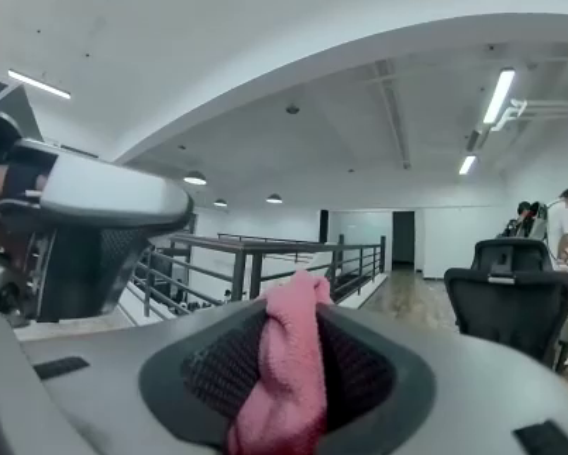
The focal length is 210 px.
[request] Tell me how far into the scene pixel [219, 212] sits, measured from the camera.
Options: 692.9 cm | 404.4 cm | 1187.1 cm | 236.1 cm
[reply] 692.9 cm
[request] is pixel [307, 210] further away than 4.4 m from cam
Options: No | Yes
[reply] Yes
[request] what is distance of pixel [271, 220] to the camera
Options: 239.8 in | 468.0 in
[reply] 239.8 in
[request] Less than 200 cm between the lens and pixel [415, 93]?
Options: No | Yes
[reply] No
